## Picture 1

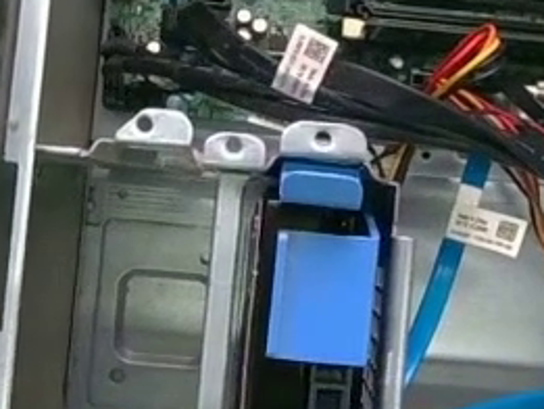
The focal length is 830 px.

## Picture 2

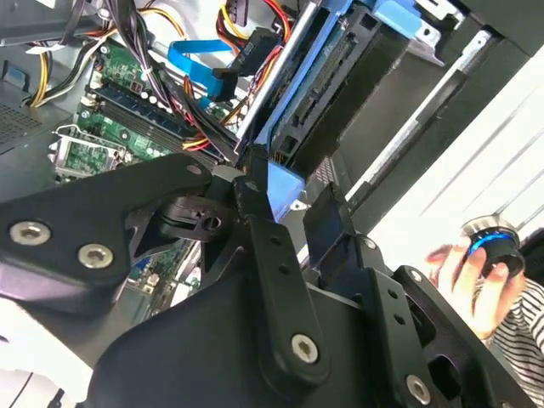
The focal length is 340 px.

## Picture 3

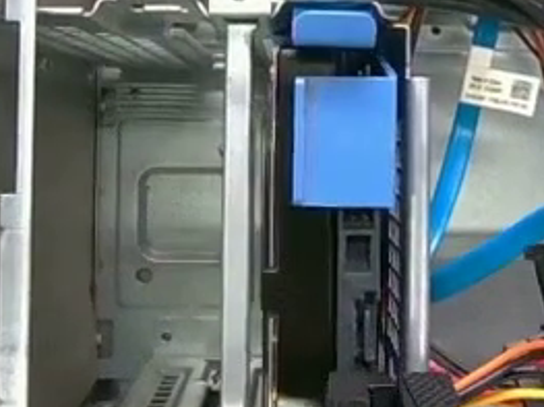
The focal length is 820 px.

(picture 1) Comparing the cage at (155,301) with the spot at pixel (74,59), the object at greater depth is the cage at (155,301).
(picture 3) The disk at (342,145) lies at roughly 0.164 m from the camera.
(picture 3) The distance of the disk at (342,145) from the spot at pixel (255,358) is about 0.047 m.
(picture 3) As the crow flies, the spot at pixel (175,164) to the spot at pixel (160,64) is 0.040 m.
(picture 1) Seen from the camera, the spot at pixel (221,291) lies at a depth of 0.172 m.
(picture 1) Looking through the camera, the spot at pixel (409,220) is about 0.320 m away.
